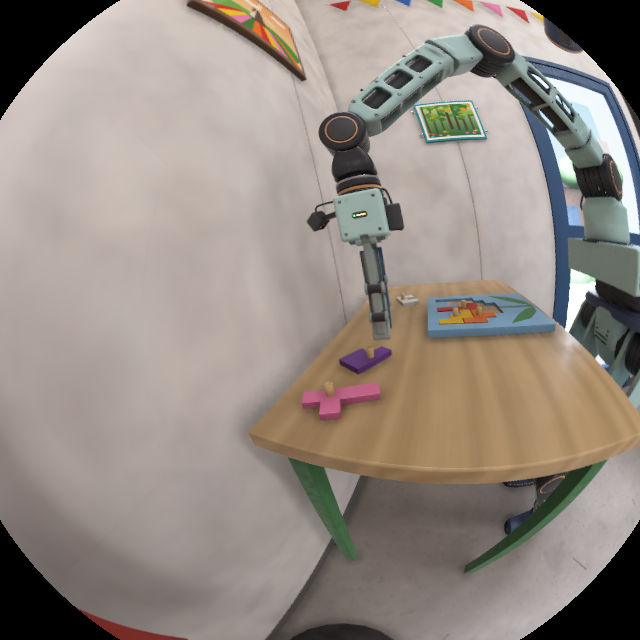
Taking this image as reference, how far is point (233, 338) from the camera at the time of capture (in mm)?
322

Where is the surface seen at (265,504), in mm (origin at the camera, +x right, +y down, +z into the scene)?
(-107, 361, 334)

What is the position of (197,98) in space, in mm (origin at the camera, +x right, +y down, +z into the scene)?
(-206, -373, 210)

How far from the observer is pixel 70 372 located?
11.6cm

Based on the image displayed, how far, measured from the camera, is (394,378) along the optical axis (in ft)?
1.09

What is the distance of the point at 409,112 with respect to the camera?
72.1 cm

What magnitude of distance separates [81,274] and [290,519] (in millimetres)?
605

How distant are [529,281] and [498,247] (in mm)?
245

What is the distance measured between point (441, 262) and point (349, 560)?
53.35 inches

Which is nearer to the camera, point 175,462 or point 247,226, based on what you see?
point 175,462

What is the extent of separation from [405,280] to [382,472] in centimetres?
101.2

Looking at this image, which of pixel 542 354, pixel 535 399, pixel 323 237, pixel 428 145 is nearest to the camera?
pixel 535 399

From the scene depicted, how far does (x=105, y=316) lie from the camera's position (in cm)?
15.7

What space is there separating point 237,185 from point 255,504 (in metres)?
0.57

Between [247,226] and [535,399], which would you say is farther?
[247,226]

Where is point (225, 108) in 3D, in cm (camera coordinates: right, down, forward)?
(-17.7, -39.7, 26.8)

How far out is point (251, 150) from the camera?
0.34 metres

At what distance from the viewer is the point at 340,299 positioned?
0.70 metres

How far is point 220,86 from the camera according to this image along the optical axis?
9.52 inches

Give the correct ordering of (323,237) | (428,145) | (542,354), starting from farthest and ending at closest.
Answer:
(428,145), (323,237), (542,354)

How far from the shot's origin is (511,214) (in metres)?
0.71

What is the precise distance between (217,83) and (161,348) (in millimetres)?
491

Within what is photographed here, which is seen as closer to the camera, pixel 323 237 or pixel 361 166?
pixel 361 166
